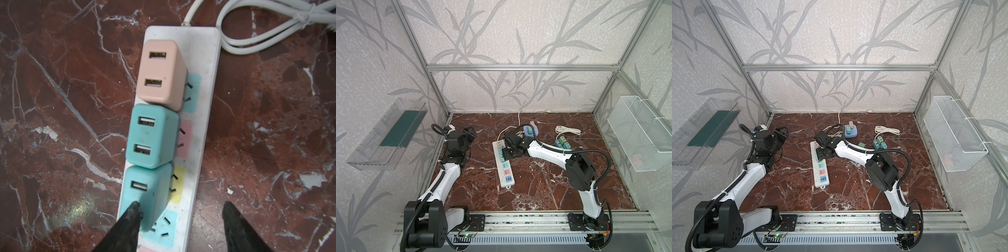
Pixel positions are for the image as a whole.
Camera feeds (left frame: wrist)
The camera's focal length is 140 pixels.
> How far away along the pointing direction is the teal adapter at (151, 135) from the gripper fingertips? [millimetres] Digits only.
22
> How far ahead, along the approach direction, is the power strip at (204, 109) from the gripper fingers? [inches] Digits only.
2.5
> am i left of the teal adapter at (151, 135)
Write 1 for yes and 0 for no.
0
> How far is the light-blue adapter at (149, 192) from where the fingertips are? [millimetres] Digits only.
22
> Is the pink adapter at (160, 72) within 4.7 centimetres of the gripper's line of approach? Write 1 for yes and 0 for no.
0
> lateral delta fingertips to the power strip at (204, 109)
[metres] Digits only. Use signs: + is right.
+0.024
